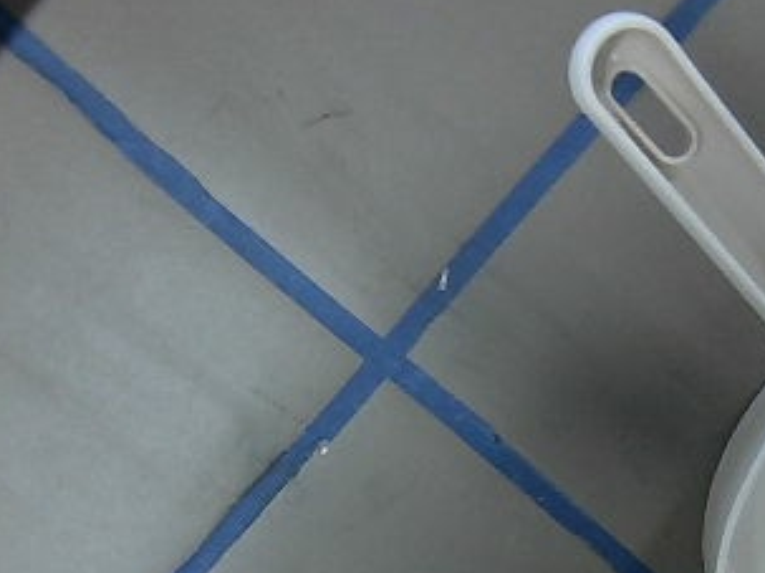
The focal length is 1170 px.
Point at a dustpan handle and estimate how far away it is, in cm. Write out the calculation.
Pixel: (700, 162)
Edge pixels: (673, 212), (753, 147)
Size in pixels = √((753 - 673)² + (212 - 147)²) = 103 px
Actual size ≈ 3.8 cm
Depth = focal length × actual size / size in pixels = 1170 × 3.8 / 103 = 43.2 cm
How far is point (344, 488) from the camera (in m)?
0.42
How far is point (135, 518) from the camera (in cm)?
41.7
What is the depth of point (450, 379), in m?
0.42
